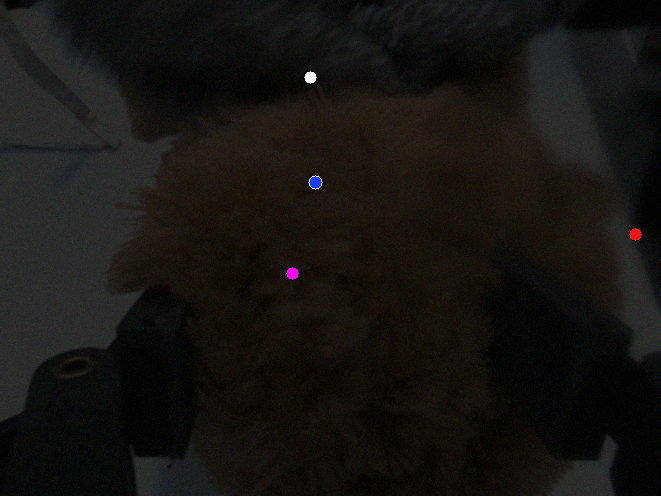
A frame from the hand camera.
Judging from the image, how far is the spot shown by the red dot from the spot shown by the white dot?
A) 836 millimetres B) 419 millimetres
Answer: B) 419 millimetres
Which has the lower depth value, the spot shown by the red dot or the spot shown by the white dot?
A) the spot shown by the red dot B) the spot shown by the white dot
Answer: B) the spot shown by the white dot
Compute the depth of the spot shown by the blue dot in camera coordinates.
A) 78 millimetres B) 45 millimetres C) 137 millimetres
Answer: A) 78 millimetres
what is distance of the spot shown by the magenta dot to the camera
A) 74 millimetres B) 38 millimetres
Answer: A) 74 millimetres
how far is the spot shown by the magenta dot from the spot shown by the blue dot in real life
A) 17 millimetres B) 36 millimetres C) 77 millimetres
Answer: A) 17 millimetres
